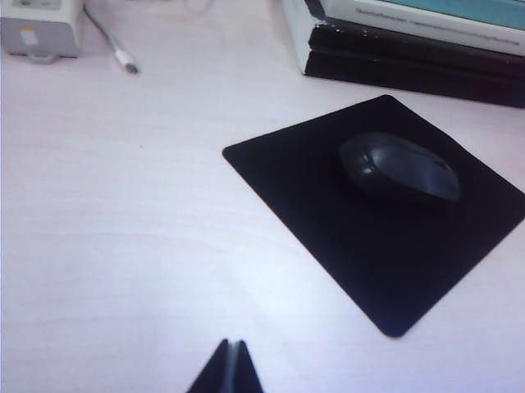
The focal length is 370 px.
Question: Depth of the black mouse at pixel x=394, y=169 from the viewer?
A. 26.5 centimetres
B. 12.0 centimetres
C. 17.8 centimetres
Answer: A. 26.5 centimetres

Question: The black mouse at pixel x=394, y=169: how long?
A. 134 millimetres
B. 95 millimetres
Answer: B. 95 millimetres

